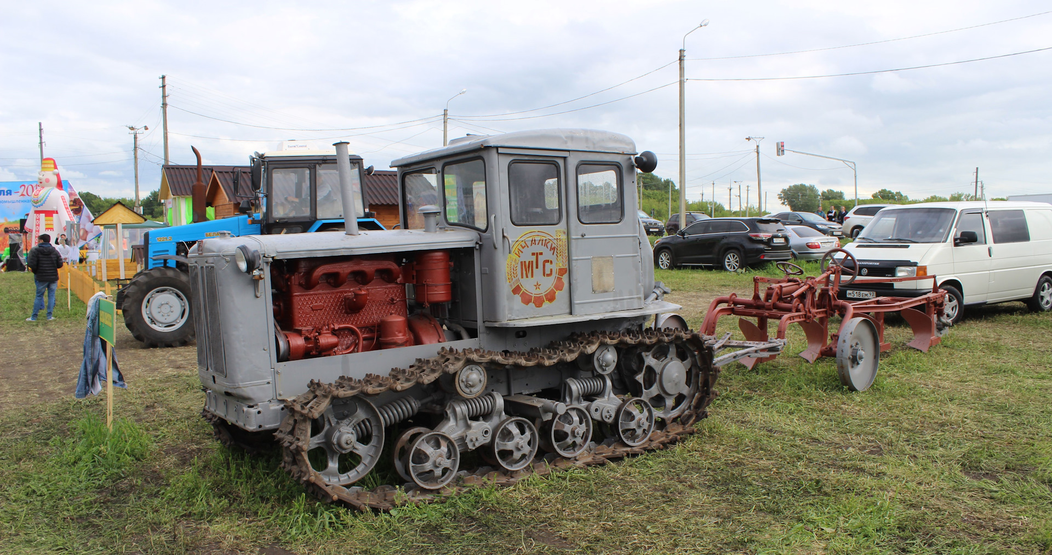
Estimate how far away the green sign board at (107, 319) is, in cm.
606.6
